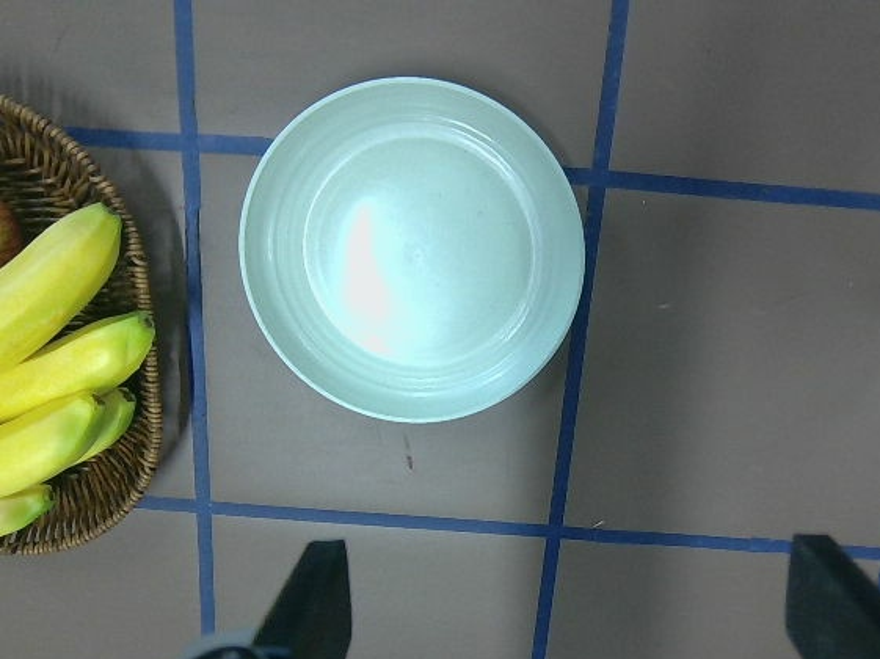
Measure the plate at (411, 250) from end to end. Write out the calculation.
True span ≈ 19.8 cm
Edge pixels: (411, 77), (411, 422)
Span in the image = 422 − 77 = 345 px
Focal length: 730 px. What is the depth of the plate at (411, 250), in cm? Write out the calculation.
Distance = focal length × true span ÷ span in the image = 730 × 19.8 ÷ 345 = 41.9 cm
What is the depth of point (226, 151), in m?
0.43
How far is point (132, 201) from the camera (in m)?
0.43
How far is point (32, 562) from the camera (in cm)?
51.0
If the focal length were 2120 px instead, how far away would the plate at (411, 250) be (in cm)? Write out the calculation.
Distance = focal length × true span ÷ span in the image = 2120 × 19.8 ÷ 345 = 121.7 cm
